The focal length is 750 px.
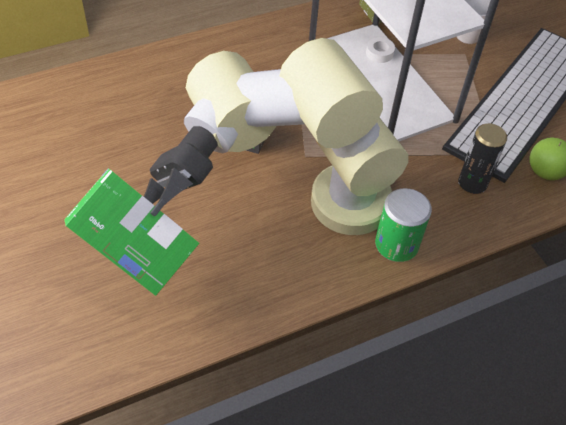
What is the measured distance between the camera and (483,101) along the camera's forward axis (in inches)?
57.06

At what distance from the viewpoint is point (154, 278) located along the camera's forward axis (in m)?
1.037

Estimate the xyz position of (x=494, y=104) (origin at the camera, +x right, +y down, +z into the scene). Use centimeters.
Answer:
(41.0, -21.0, 144.7)

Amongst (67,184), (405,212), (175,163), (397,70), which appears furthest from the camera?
(397,70)

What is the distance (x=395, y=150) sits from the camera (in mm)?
1130

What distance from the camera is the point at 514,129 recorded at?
1.405 meters

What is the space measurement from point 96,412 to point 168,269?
0.772 feet

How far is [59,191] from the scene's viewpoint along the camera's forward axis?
1.294 m

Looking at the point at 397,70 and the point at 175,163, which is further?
the point at 397,70

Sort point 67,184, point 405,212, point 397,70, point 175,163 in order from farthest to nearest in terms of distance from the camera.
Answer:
1. point 397,70
2. point 67,184
3. point 405,212
4. point 175,163

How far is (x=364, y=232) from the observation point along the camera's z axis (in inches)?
49.54

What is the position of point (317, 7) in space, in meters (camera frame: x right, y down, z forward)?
(0.068, -0.403, 1.461)

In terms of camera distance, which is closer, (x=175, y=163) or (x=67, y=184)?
(x=175, y=163)

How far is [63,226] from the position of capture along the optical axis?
125.0 centimetres

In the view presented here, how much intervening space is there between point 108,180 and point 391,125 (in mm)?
554

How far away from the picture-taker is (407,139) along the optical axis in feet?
4.596

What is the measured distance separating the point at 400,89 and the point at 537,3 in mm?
607

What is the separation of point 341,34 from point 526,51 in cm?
38.4

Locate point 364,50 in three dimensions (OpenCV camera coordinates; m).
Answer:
(0.167, -0.335, 1.534)

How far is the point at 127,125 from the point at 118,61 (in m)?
0.178

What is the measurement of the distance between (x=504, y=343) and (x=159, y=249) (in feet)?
1.752

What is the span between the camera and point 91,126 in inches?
54.67
